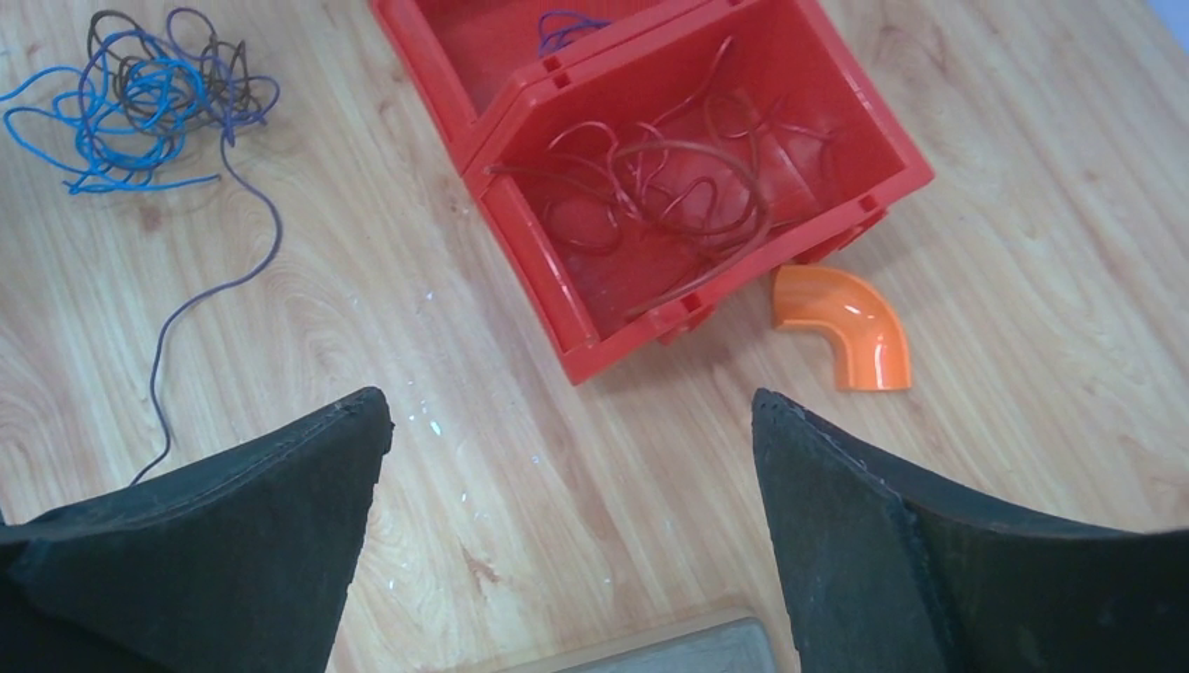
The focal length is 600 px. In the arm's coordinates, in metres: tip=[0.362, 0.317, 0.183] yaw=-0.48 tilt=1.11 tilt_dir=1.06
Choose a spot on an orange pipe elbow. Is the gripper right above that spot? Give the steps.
Orange pipe elbow: pixel (827, 302)
Where the gripper would land: (561, 441)
Offset right in the image ≈ 0.138 m
Offset up in the image ≈ 0.070 m
Image right, in the arm's axes = (cos(yaw), sin(yaw)) = (cos(-0.48), sin(-0.48)) = (0.887, -0.462)
Image up, in the arm's axes = (-sin(yaw), cos(yaw)) = (0.462, 0.887)
Move = offset right × image right + offset up × image up = 0.138 × (0.887, -0.462) + 0.070 × (0.462, 0.887) = (0.155, -0.002) m
Goal = tip + move = (0.362, 0.317) + (0.155, -0.002) = (0.517, 0.315) m
Length of the move = √(0.155² + (-0.002)²) = 0.155 m
Lined up (within 0.02 m)? 0.155 ≥ 0.02, so no
